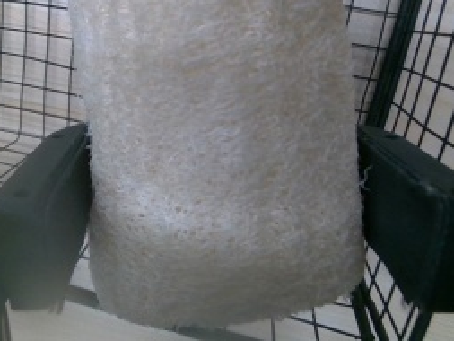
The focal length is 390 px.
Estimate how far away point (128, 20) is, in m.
0.071
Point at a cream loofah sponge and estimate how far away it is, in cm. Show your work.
Position in the image: (212, 117)
Endpoints: (88, 134), (354, 112)
Size in pixels = √((354 − 88)² + (134 − 112)²) = 267 px
Real size ≈ 5.4 cm
Depth = focal length × real size / size in pixels = 390 × 5.4 / 267 = 7.9 cm
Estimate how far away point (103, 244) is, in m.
0.081
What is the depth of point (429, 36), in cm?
14.7
